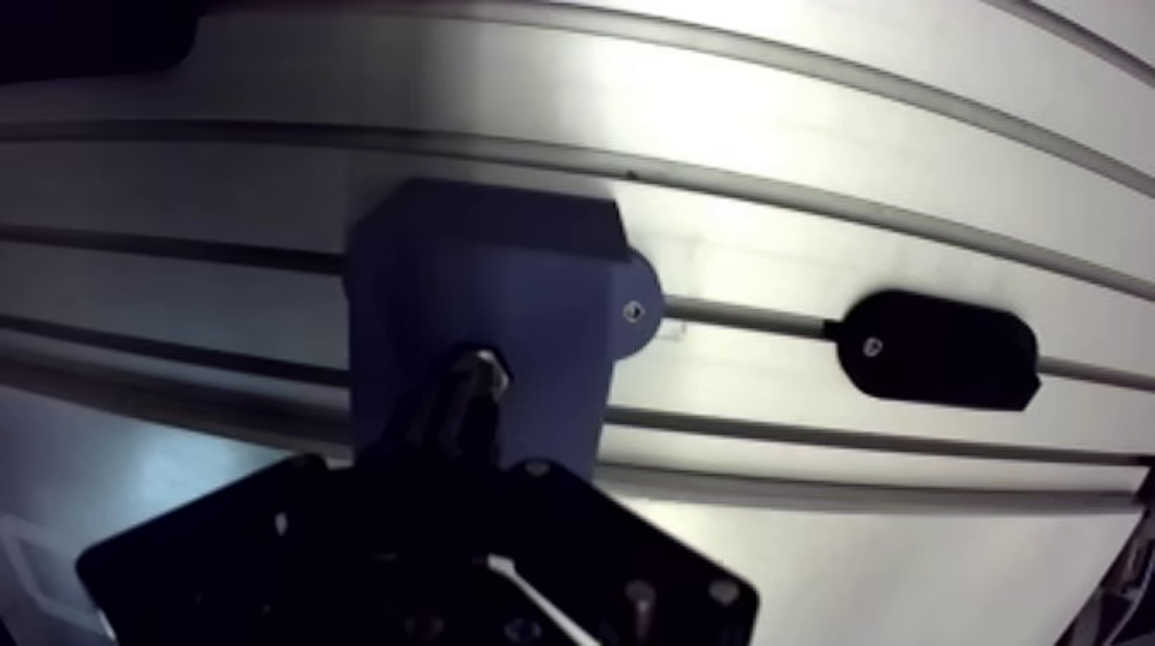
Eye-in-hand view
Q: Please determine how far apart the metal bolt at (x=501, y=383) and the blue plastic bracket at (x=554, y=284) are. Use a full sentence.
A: In the real scene, the metal bolt at (x=501, y=383) and the blue plastic bracket at (x=554, y=284) are separated by 3.1 cm, point to point.
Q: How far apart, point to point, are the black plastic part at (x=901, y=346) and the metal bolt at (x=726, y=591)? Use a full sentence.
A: A straight line from the black plastic part at (x=901, y=346) to the metal bolt at (x=726, y=591) would be 18.3 cm long.
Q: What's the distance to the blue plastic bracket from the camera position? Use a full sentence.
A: Along the camera's viewing axis, the blue plastic bracket is 17.0 cm out.
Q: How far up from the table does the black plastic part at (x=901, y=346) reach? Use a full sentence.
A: In this pose, the height of the black plastic part at (x=901, y=346) is 3.2 cm.
